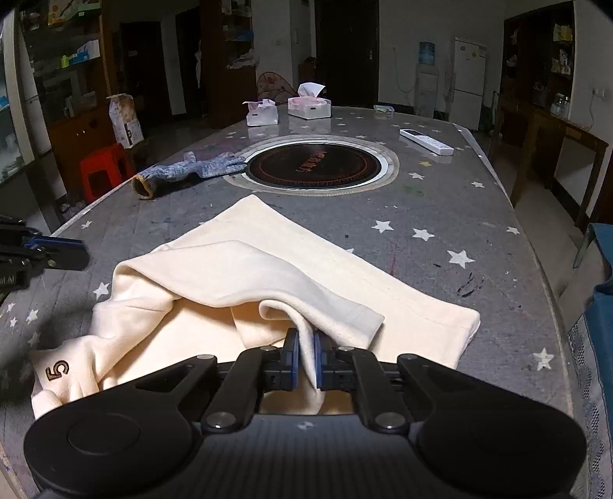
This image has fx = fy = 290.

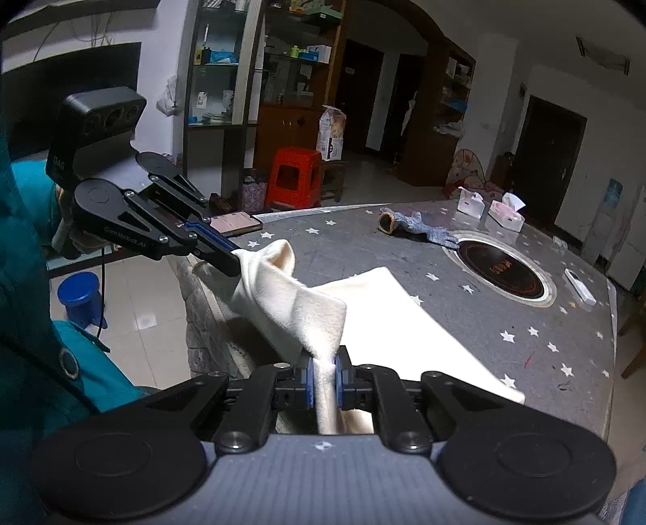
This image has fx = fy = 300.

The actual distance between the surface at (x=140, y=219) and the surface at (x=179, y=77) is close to 1886 millimetres.
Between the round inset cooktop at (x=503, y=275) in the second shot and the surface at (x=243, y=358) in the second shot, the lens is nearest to the surface at (x=243, y=358) in the second shot.
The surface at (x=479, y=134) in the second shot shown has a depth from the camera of 3546 millimetres.
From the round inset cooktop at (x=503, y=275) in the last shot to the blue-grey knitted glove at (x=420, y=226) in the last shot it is 216 millimetres.
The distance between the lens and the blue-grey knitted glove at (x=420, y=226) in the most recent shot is 586 millimetres.
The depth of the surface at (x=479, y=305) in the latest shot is 444 millimetres.
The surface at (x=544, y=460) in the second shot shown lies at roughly 38 millimetres from the camera.
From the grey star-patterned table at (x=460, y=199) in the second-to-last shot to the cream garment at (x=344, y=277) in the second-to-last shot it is 268 millimetres.
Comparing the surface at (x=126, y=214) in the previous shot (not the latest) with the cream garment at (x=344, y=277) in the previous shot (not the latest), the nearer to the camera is the cream garment at (x=344, y=277) in the previous shot (not the latest).
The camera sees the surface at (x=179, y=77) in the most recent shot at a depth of 1400 millimetres.
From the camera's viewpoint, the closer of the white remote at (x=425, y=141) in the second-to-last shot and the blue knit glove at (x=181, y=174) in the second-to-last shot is the blue knit glove.
